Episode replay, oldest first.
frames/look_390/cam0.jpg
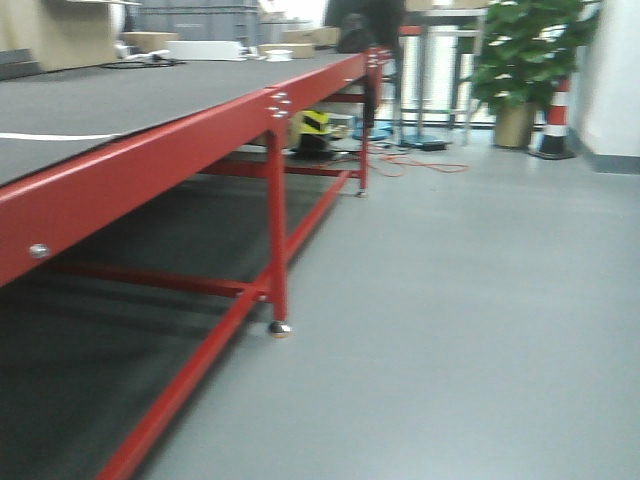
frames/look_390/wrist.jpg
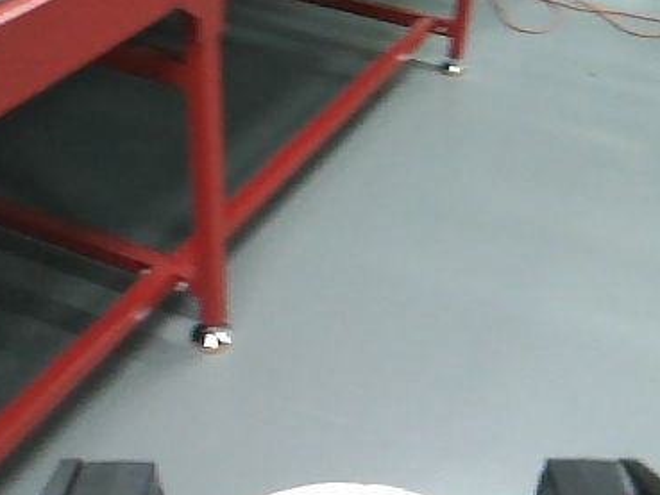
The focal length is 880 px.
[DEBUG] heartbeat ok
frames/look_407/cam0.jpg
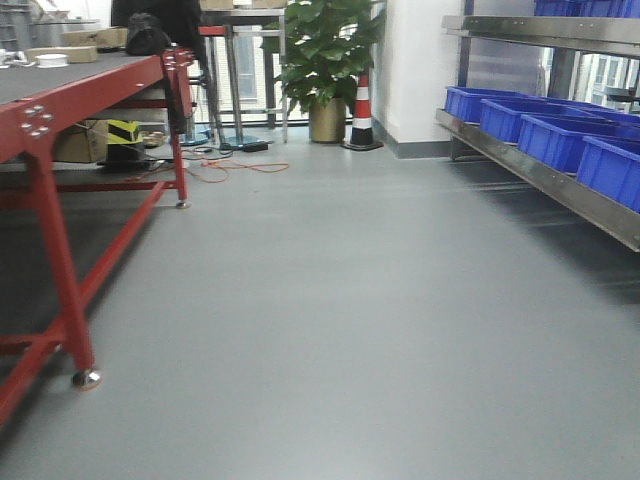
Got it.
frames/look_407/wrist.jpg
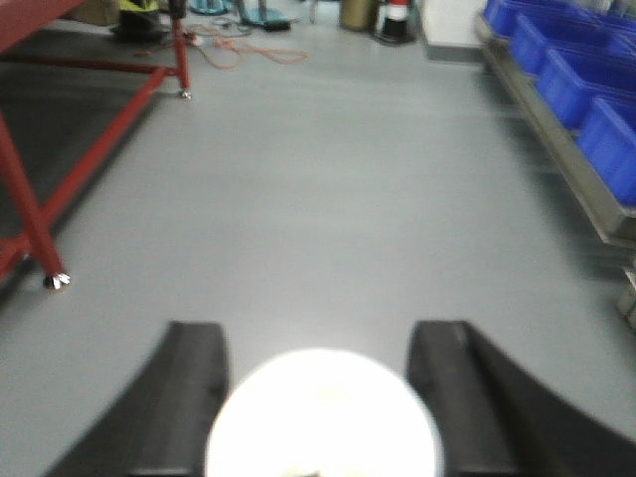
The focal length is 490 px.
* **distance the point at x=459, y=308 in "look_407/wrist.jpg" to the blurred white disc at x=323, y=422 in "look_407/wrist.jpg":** 4.6 ft
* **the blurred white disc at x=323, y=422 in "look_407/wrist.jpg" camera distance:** 0.7 ft
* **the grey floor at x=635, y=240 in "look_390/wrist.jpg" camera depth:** 6.6 ft
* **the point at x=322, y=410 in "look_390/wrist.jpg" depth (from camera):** 5.1 ft
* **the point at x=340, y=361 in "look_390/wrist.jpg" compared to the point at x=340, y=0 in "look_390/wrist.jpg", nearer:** the point at x=340, y=361 in "look_390/wrist.jpg"
